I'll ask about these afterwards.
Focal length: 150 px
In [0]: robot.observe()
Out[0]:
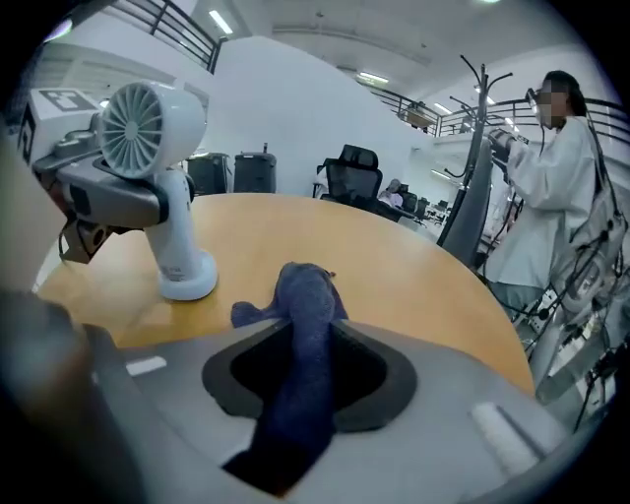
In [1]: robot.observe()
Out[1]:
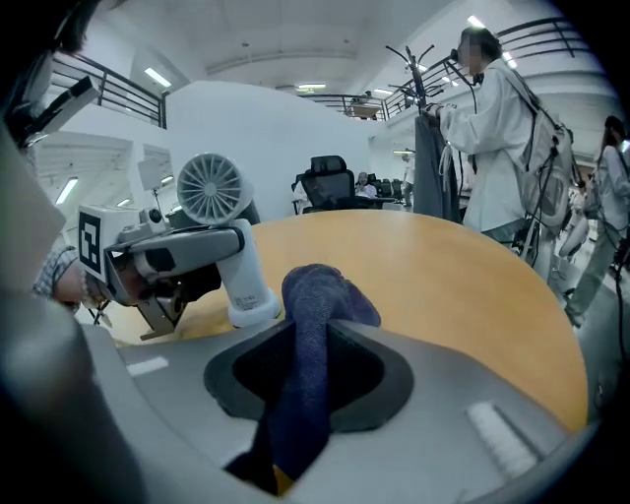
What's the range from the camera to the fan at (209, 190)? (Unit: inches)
4.0 inches, roughly.
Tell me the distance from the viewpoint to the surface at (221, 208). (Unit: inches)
The camera is 4.3 inches from the surface at (221, 208).
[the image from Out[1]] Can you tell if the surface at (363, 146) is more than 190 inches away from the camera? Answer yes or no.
no
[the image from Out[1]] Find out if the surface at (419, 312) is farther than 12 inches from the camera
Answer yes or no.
no
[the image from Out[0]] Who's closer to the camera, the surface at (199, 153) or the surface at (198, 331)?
The surface at (198, 331), by the look of it.
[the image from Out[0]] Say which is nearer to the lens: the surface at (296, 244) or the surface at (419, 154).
The surface at (296, 244) is in front.
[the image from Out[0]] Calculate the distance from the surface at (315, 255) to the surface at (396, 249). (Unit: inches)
7.5 inches or so.
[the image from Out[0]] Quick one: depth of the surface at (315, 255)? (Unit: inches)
Depth: 9.4 inches.
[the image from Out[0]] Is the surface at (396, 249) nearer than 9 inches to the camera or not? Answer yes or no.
no
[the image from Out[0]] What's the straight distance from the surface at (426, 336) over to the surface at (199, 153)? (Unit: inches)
I get 124.3 inches.
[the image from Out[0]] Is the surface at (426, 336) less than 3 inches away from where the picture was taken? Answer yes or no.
no
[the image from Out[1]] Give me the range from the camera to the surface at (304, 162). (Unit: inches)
Estimated at 89.2 inches.
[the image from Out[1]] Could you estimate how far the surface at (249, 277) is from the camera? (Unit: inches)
5.5 inches, roughly.
